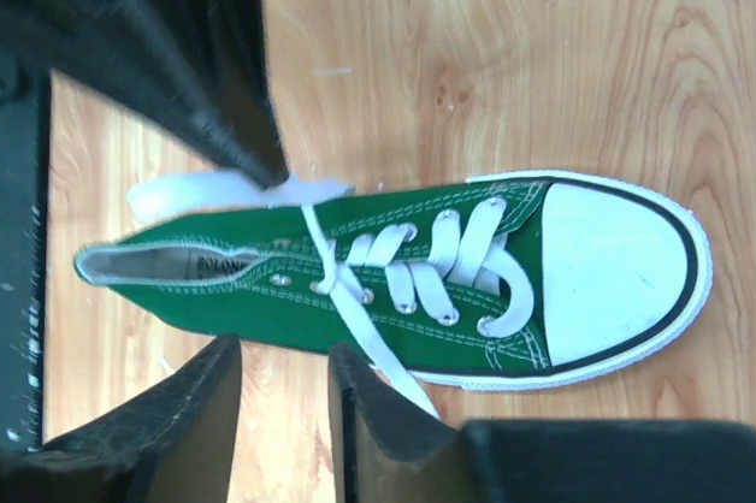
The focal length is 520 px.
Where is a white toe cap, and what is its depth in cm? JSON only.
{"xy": [614, 255], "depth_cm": 18.6}
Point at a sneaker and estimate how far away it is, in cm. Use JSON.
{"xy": [508, 282], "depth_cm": 19.2}
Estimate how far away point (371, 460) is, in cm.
7.3
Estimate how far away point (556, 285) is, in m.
0.19
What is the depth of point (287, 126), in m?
0.29
